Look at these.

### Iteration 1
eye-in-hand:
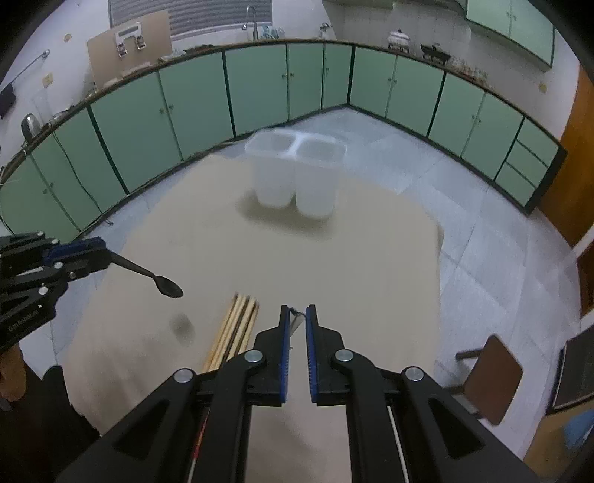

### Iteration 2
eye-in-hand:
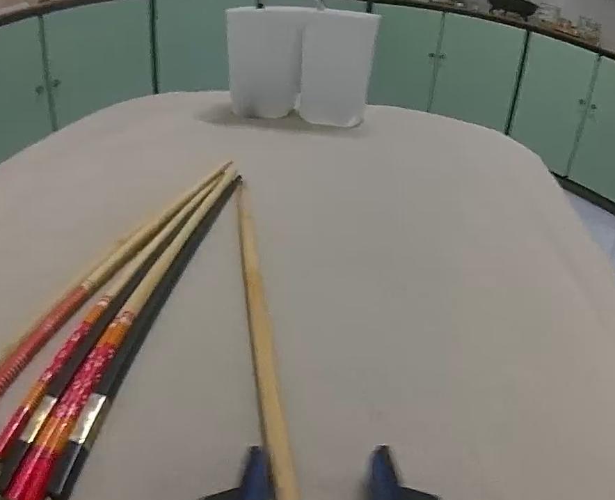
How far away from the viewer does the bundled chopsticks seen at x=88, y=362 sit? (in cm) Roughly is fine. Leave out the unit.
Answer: 14
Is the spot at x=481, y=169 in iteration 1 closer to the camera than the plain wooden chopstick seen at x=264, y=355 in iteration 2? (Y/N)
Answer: N.
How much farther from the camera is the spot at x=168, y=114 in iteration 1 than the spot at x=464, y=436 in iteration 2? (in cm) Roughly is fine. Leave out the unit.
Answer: 91
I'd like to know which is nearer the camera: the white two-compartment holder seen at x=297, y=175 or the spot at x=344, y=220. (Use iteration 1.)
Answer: white two-compartment holder seen at x=297, y=175
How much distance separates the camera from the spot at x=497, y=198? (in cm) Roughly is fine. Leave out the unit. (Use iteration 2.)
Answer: 31
